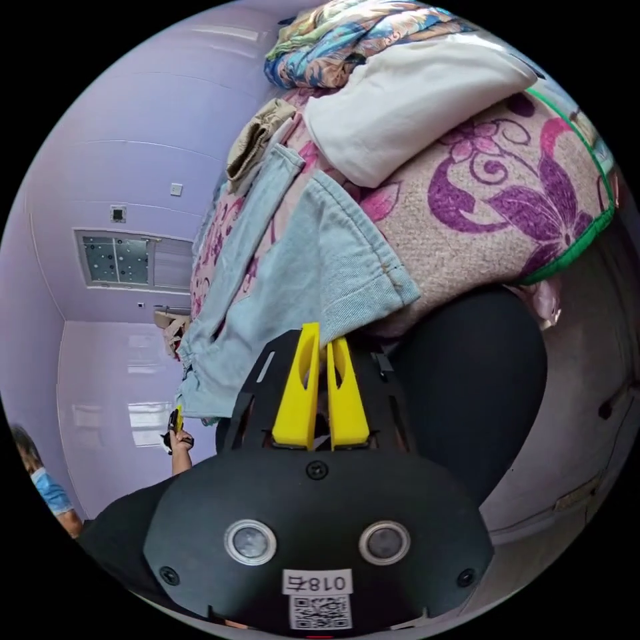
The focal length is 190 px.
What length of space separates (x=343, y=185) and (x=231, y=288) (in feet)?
1.22

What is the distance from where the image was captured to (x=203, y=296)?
77.0cm

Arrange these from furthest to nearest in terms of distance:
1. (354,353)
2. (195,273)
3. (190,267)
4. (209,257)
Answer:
1. (190,267)
2. (195,273)
3. (209,257)
4. (354,353)

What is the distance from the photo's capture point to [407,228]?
136mm

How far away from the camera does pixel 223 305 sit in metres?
0.48

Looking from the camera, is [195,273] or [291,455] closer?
[291,455]

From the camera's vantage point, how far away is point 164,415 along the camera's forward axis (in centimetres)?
168.7

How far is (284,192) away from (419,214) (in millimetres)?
254

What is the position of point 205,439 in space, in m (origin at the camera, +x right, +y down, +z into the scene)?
(-1.475, 1.406, 1.857)

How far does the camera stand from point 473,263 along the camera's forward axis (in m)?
0.10

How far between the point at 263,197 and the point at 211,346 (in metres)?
0.45

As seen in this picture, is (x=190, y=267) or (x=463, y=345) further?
(x=190, y=267)

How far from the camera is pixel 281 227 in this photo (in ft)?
0.93

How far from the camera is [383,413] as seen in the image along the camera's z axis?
0.219ft

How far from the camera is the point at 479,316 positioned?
0.10 m

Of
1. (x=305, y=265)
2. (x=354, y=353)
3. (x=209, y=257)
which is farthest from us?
(x=209, y=257)

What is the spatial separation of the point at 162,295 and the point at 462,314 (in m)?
2.59

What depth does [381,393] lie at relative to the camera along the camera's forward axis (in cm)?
7.5

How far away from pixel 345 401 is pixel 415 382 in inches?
3.80

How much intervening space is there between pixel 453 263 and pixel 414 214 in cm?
5.5

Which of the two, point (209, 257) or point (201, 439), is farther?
point (201, 439)

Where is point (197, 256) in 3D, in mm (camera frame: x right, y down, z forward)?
(-855, -483, 1070)

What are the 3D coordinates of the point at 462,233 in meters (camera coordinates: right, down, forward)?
(0.100, -0.066, 0.103)
